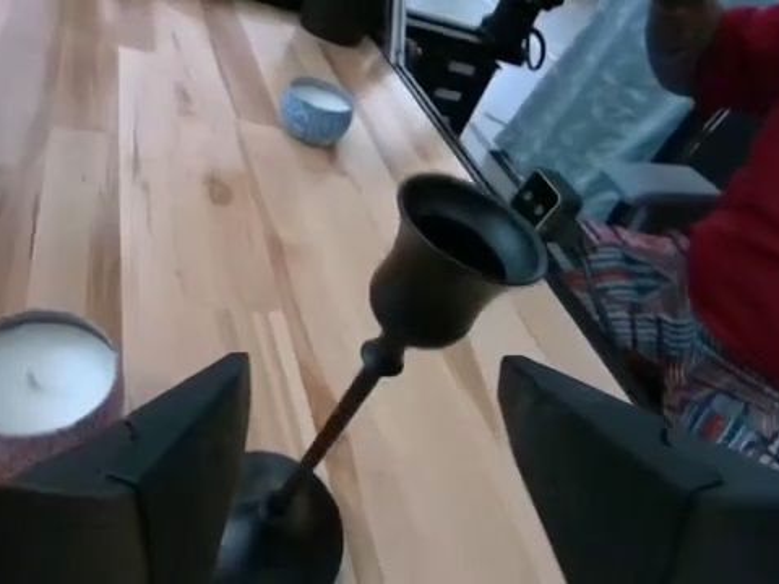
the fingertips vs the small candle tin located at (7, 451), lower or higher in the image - Higher.
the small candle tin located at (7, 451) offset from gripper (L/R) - Left: 0.12 metres.
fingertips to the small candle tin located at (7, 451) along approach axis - 0.06 metres.
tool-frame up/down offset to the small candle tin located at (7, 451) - Down: 0.06 metres.
